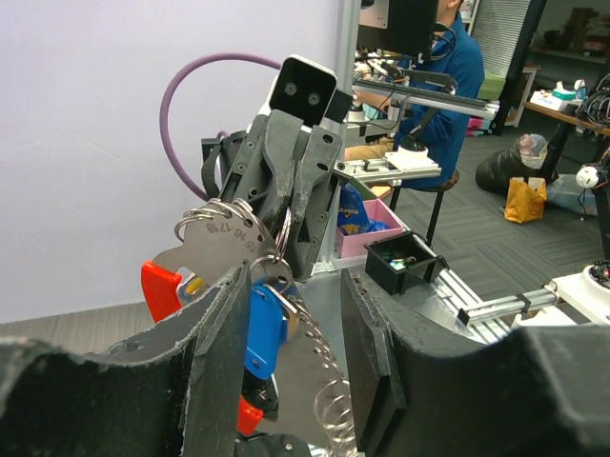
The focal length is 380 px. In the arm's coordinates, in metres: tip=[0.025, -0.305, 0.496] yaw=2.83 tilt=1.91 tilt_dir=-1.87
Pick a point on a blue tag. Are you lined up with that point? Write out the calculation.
Blue tag: at (268, 327)
Where the gripper would land if lowered straight down: (296, 315)
Error right in the picture: about -0.012 m
Error up in the picture: about -0.008 m
Picture right, in the arm's axes = (cos(yaw), sin(yaw)) = (cos(2.83), sin(2.83)) = (-0.952, 0.307)
Picture up, in the arm's axes = (-sin(yaw), cos(yaw)) = (-0.307, -0.952)
Move = error right * picture right + error up * picture up = -0.012 * (-0.952, 0.307) + (-0.008) * (-0.307, -0.952) = (0.014, 0.004) m
Target = tip + move = (0.025, -0.305) + (0.014, 0.004) = (0.039, -0.301) m
Length of the move = sqrt(0.014^2 + 0.004^2) = 0.015 m
Lined up (within 0.02 m)? 0.015 < 0.02, so yes
